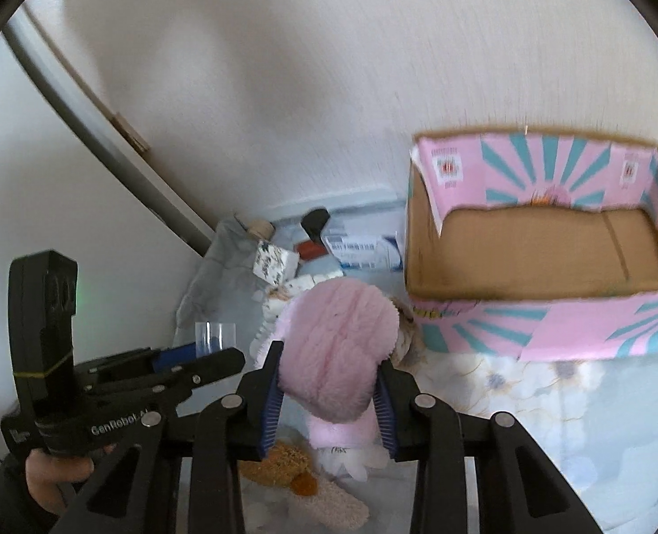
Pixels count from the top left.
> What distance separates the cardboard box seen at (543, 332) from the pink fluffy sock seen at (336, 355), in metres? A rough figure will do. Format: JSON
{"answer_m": 0.15}
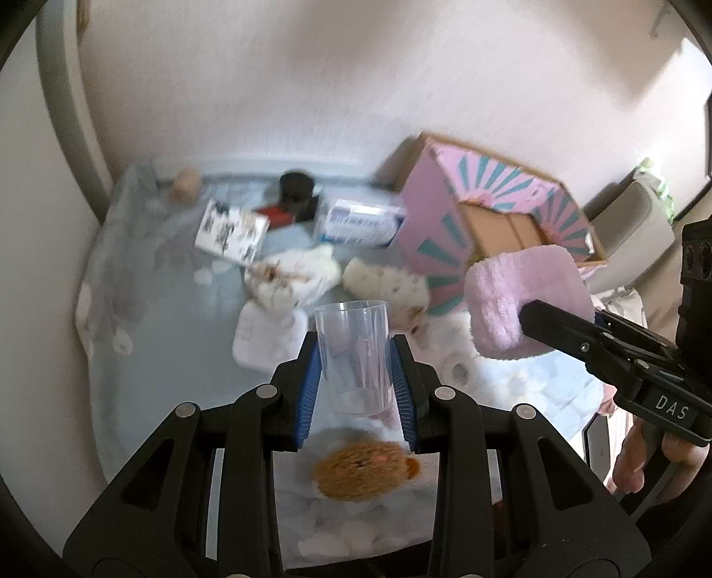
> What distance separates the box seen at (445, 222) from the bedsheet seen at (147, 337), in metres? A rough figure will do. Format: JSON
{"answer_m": 0.31}
